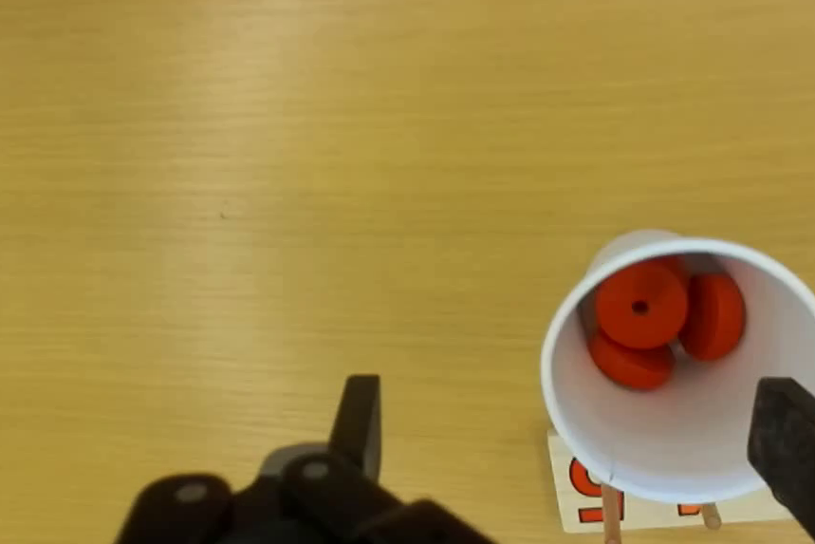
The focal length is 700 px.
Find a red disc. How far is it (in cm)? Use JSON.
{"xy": [643, 292], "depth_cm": 28.6}
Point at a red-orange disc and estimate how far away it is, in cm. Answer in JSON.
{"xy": [714, 326], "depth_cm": 27.3}
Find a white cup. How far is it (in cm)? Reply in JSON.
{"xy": [656, 440], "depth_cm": 25.6}
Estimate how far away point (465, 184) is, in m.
0.32
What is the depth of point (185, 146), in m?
0.34
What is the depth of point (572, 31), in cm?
29.3
